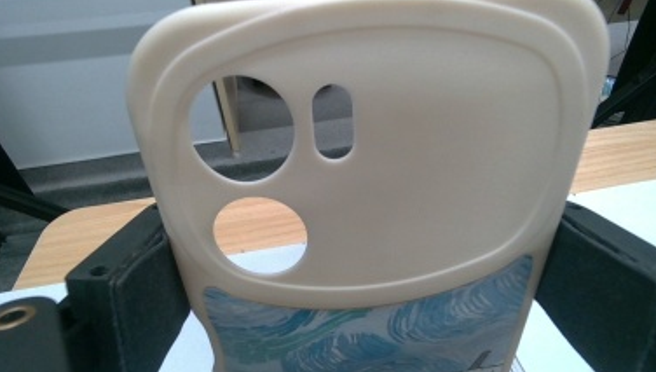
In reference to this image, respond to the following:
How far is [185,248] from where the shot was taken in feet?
0.24

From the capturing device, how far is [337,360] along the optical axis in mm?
80

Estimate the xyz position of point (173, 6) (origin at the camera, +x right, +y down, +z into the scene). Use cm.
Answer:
(-43.3, -50.4, 105.2)

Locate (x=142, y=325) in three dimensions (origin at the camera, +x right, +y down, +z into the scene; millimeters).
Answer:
(-34, 25, 67)

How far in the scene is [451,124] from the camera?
6.2 cm

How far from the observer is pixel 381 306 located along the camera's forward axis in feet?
0.25

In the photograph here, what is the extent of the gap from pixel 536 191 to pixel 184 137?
0.206 ft

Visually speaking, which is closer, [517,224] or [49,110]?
[517,224]

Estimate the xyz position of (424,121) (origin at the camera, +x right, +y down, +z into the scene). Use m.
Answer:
(0.016, -0.010, 0.062)

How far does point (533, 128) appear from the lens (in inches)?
2.51

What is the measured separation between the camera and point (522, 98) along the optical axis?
6.1 centimetres

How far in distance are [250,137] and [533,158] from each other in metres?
1.50

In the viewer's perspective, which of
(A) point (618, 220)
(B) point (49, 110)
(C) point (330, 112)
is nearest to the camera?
(A) point (618, 220)

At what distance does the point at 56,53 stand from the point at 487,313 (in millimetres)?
1334

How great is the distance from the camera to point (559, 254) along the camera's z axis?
7.7 cm

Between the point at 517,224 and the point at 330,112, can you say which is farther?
the point at 330,112

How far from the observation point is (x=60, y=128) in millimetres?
1198

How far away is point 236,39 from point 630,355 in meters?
0.08

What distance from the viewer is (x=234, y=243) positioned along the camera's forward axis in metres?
0.26

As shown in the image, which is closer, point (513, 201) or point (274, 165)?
point (513, 201)

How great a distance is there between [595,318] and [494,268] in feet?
0.06

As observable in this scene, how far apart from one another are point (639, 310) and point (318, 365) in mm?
59

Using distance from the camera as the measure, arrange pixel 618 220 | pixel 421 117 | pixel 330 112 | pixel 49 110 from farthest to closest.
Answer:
pixel 330 112, pixel 49 110, pixel 618 220, pixel 421 117
